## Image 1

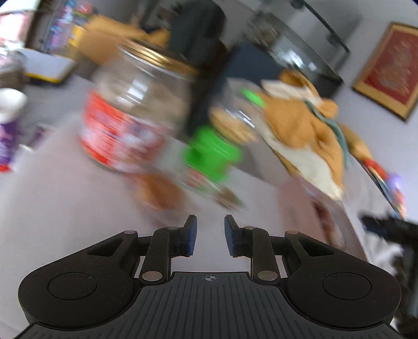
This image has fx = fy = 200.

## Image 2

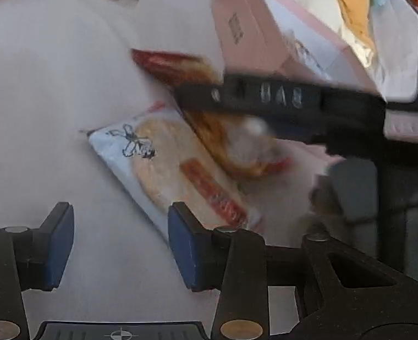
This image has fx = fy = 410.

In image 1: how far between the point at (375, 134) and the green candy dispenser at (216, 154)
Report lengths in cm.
141.9 cm.
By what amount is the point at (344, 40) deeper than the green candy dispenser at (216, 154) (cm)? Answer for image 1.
115.4 cm.
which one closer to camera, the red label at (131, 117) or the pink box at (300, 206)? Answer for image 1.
The red label.
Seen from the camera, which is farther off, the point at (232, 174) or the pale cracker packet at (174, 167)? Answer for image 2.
The point at (232, 174).
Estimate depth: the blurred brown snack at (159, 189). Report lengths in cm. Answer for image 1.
20.1 cm.
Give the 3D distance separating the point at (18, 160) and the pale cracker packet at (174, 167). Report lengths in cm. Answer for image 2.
7.8 cm.
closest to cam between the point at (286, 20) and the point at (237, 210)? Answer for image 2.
The point at (237, 210).
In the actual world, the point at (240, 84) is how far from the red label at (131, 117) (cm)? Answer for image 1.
126.4 cm.
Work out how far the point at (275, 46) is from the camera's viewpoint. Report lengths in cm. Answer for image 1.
129.0 cm.
